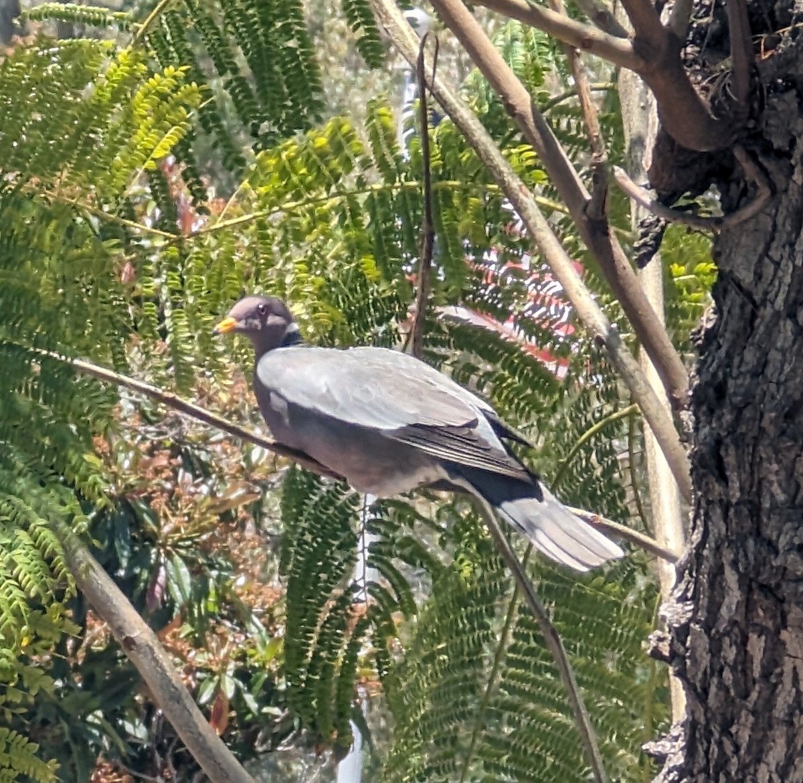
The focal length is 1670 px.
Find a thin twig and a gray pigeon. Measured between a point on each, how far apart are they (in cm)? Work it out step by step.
Thin twig: pixel (427, 209), depth ≈ 116.4 cm
Gray pigeon: pixel (401, 428), depth ≈ 128.6 cm
Offset across the image ≈ 15.7 cm
Depth offset = 128.6 - 116.4 = 12.2 cm
Total distance = sqrt(offset across the image^2 + depth offset^2) = sqrt(15.7^2 + 12.2^2) = 19.9 cm
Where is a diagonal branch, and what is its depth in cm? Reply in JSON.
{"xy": [276, 447], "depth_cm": 121.2}
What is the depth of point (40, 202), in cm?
129.0
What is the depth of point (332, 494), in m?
1.42
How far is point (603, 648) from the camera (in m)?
1.37
